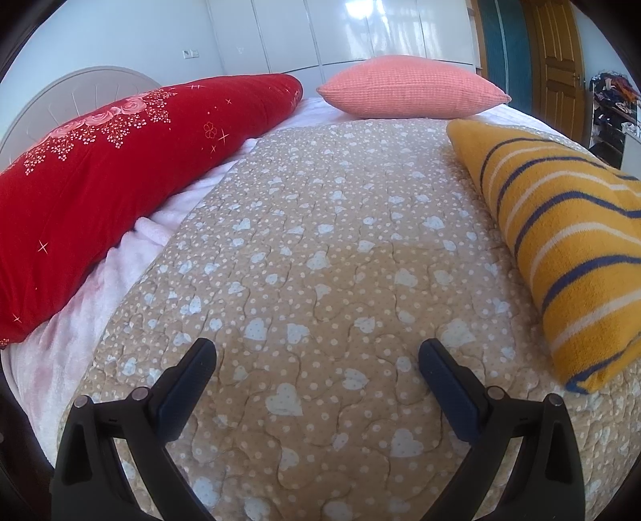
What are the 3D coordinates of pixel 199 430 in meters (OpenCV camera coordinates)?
(-0.059, 0.081, 0.093)

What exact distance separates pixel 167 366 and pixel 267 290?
8.3cm

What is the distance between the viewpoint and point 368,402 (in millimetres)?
97

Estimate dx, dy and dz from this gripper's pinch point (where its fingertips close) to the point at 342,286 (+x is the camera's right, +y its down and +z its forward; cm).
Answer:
(1.6, -2.3, 2.0)

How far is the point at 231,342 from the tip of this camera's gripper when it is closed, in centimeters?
5.0

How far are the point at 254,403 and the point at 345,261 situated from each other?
0.106 m

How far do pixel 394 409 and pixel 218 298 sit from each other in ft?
0.422

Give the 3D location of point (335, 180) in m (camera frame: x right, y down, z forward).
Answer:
(0.020, -0.095, 0.257)

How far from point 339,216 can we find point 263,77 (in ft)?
2.375

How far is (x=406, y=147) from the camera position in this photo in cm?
29.5

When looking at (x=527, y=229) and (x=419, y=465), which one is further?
(x=527, y=229)

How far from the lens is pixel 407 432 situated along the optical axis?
8.2 centimetres

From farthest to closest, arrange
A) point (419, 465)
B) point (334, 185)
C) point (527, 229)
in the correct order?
point (334, 185)
point (527, 229)
point (419, 465)

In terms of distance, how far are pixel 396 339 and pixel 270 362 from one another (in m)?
0.066

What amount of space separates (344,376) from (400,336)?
0.035 metres

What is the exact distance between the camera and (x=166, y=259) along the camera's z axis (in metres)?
0.204

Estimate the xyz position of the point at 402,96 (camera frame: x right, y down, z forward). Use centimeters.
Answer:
(17.1, -34.5, 38.7)

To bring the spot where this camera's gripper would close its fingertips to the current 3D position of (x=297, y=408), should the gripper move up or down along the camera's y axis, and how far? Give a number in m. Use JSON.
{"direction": "down", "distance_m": 0.030}

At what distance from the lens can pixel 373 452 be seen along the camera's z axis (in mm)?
79

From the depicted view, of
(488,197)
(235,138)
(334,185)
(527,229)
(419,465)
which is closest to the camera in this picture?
(419,465)

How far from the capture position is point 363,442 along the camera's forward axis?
8.3 centimetres

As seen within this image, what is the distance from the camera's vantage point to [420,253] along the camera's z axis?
0.157m

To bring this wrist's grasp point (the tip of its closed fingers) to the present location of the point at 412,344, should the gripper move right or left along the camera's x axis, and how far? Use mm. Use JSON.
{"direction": "right", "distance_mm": 48}

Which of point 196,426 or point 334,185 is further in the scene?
point 334,185

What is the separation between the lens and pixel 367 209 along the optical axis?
20.6 centimetres

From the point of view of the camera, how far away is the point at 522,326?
100 mm

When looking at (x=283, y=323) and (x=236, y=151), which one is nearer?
(x=283, y=323)
